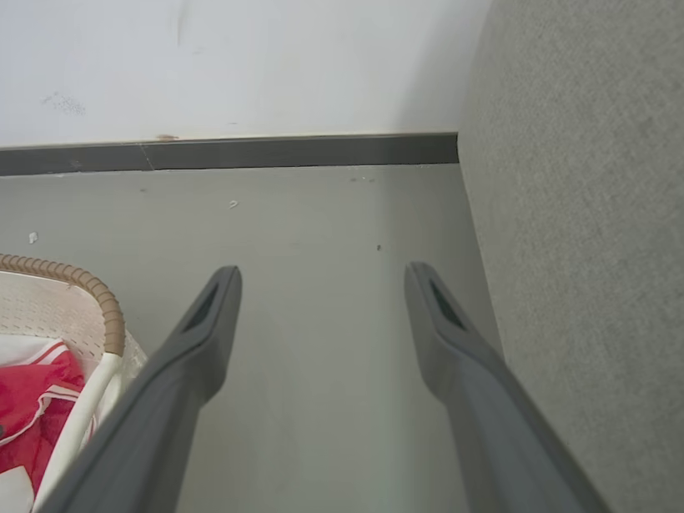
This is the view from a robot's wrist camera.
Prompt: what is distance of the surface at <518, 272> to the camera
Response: 24.6 centimeters

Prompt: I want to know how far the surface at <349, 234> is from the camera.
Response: 48.1 centimeters

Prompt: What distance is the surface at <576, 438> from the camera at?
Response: 18.8 centimeters

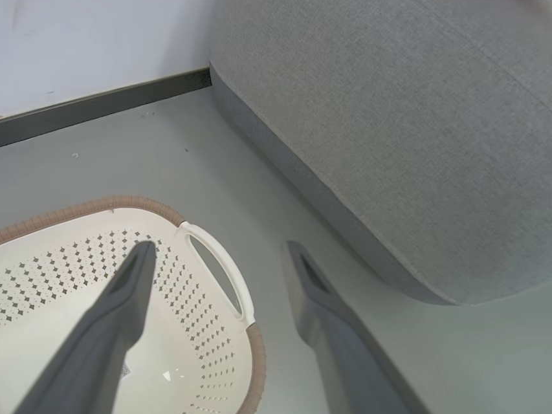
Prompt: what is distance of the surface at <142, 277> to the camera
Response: 8.3 centimeters

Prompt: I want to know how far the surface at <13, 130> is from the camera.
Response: 41.9 centimeters

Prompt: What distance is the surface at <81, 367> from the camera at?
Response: 5.6 centimeters

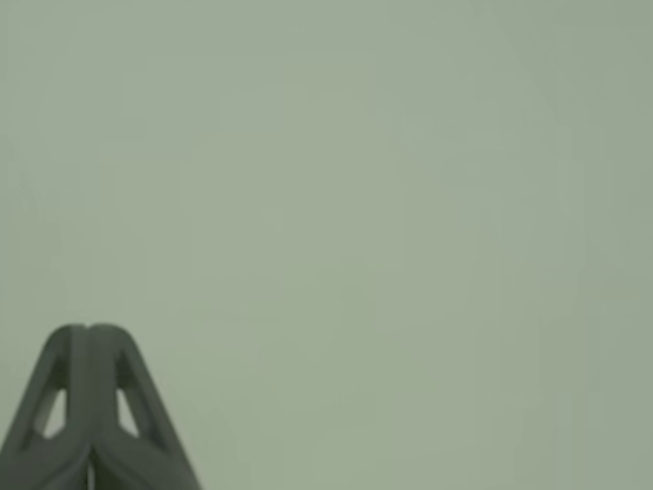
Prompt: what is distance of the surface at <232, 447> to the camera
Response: 76.5 centimeters

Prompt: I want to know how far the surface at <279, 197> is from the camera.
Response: 61.1 centimeters

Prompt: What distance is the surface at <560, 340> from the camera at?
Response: 72.3 centimeters

